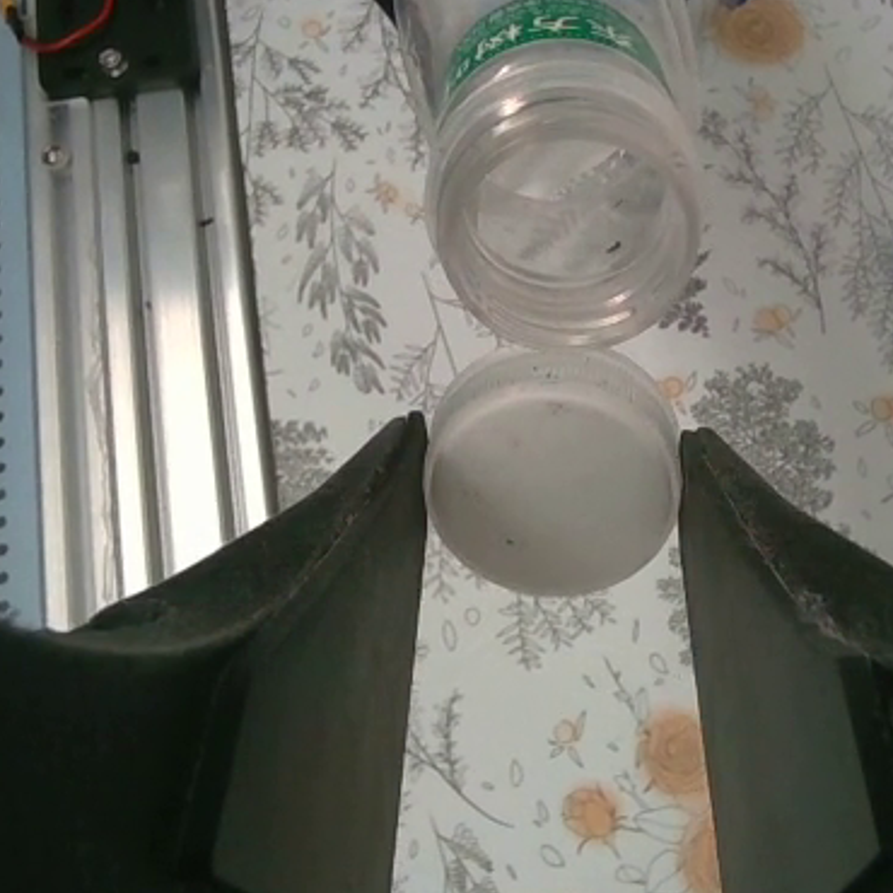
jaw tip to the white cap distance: 1.0 centimetres.
